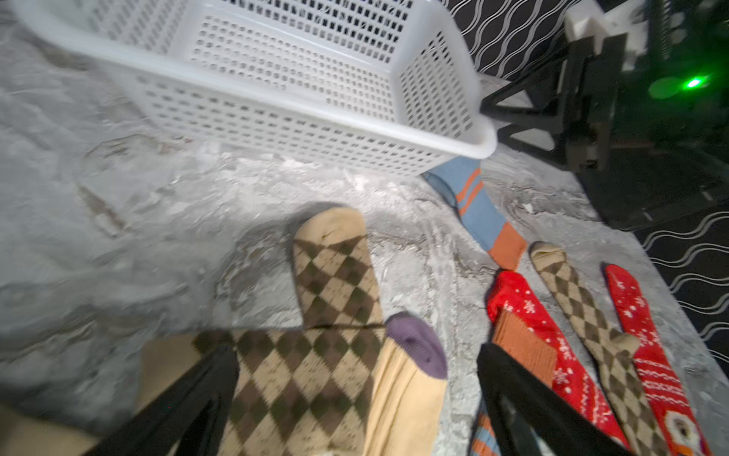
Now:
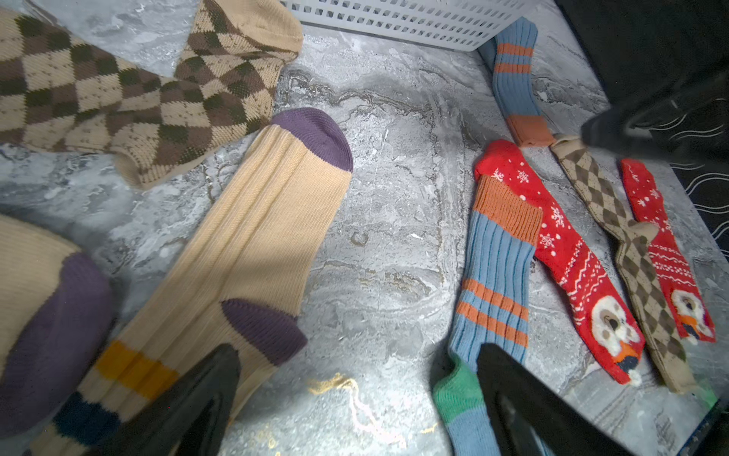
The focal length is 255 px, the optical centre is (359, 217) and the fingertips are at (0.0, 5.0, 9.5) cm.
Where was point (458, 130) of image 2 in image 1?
[451, 258]
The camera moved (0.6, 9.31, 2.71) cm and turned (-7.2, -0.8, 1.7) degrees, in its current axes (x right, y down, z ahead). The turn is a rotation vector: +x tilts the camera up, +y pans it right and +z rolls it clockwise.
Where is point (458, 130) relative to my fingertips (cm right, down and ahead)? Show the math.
Match in image 1: (451, 258)
Lens distortion: small, but non-square pixels can throw off triangulation
Depth by eye ≈ 28.0 cm
Right of the camera ≈ 10.9 cm
Down from the camera ≈ -8.9 cm
Offset = (right, down, depth) − fingertips = (10.9, -8.9, 28.0) − (0.0, 5.0, 9.5) = (10.9, -13.9, 18.5) cm
Would closing now pinch that exact spot? no
